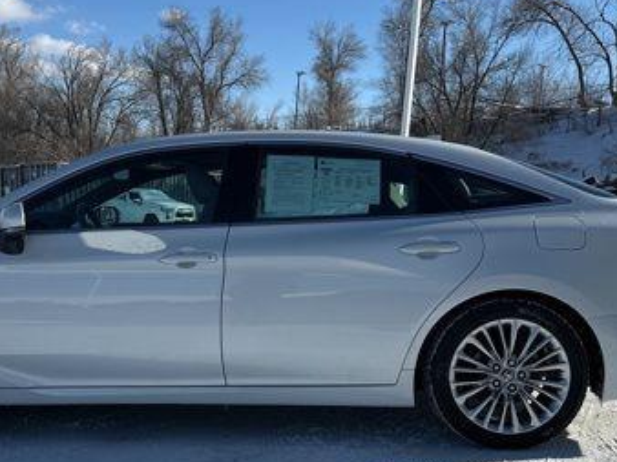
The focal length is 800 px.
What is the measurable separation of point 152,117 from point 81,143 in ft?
18.6

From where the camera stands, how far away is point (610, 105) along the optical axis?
4684 cm

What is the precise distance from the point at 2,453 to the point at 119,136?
2300 inches

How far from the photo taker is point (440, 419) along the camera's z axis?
13.1 feet

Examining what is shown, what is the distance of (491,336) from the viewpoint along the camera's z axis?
3943 mm

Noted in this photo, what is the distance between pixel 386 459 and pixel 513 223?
1274mm

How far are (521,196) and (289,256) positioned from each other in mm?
1184

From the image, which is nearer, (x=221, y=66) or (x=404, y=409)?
(x=404, y=409)

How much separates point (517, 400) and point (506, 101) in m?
41.2

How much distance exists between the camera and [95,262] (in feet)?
12.4

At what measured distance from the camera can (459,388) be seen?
392 centimetres

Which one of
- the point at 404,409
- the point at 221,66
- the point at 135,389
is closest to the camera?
the point at 135,389

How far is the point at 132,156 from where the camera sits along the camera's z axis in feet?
13.3

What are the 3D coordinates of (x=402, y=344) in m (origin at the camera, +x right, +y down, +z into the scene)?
(0.44, 0.54, 3.87)

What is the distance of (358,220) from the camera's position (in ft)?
13.0

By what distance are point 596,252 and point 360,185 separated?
1.14 metres

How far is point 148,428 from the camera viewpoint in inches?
162

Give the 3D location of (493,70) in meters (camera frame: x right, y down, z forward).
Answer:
(9.43, -8.21, 43.65)

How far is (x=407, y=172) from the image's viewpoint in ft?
13.4

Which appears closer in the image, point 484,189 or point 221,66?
point 484,189

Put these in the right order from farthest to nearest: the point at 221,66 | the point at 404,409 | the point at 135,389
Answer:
the point at 221,66, the point at 404,409, the point at 135,389

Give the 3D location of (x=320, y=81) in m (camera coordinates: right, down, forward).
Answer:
(0.71, -10.37, 57.49)

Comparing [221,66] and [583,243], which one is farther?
[221,66]
